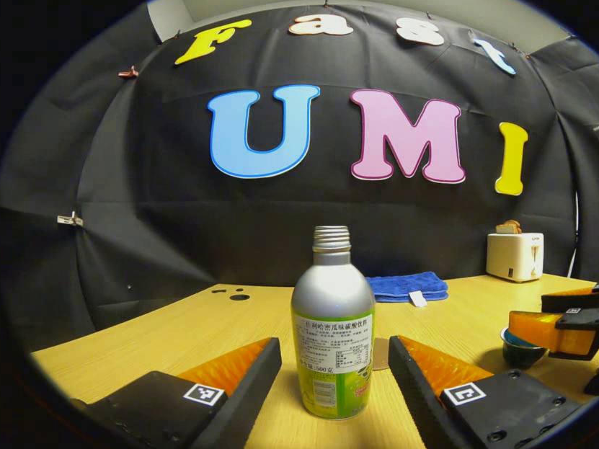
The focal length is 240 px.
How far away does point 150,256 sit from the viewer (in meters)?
0.477

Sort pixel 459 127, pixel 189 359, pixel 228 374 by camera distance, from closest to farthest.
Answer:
pixel 228 374
pixel 189 359
pixel 459 127

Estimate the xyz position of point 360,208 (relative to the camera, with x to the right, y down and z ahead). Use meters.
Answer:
(0.120, -0.037, 0.445)

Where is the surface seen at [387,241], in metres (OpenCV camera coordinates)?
(0.182, 0.039, 0.451)

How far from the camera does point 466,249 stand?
0.439 metres

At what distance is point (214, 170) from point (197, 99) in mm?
216

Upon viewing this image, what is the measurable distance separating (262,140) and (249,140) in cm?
2.7

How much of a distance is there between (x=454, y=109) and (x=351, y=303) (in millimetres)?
550

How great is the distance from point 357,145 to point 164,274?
55.1 centimetres

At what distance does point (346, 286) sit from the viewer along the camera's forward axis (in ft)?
0.385

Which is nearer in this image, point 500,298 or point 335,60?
point 500,298

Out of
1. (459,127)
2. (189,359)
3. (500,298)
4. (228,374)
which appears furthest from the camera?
(459,127)

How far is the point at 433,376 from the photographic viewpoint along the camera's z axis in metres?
0.072

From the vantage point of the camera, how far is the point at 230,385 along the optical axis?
0.079 meters

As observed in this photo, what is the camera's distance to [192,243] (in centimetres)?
48.5

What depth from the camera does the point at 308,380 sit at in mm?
118

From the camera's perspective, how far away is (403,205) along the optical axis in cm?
43.7

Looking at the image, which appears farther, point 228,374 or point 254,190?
point 254,190

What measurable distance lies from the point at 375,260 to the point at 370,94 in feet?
1.335

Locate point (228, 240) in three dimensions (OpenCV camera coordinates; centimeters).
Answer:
(-15.5, 3.7, 47.9)

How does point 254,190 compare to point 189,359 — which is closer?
point 189,359

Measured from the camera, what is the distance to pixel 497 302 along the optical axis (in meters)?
0.262

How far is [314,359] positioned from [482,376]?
0.095 meters
